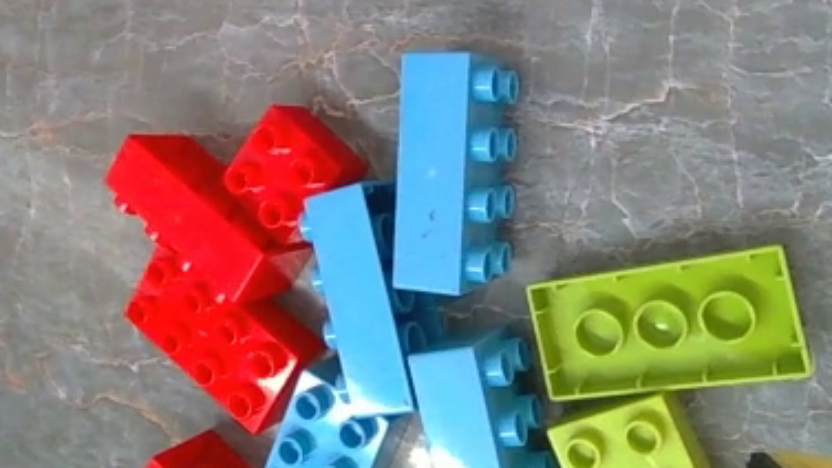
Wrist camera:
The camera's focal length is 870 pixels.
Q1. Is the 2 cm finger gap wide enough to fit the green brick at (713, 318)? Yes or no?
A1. No

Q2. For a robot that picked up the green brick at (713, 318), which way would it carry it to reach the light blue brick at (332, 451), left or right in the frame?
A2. Left

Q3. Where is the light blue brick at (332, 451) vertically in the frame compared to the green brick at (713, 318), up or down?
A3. Down

